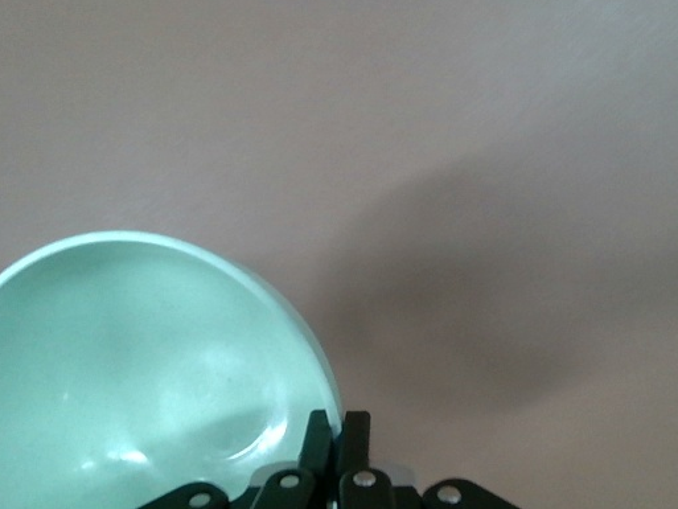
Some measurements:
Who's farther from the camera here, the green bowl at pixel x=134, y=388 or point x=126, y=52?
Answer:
Point x=126, y=52
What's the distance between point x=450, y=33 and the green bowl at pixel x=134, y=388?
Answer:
21.6 centimetres
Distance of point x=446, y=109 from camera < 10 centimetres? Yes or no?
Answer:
No
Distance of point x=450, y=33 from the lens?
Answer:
25.3 centimetres
